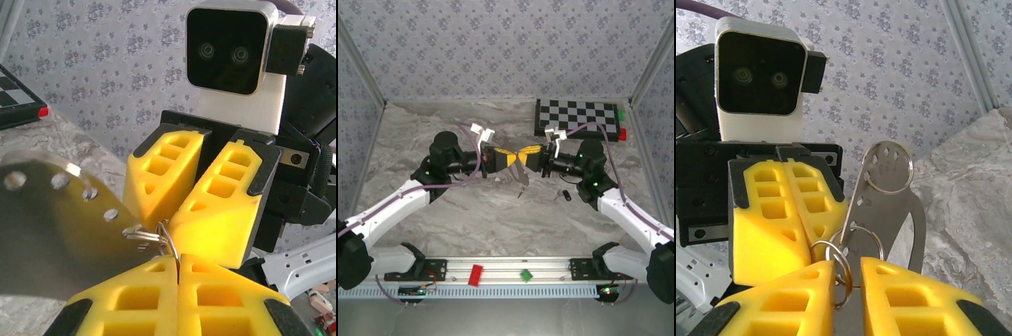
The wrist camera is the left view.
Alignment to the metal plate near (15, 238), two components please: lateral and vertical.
4.8 centimeters left; 1.8 centimeters up
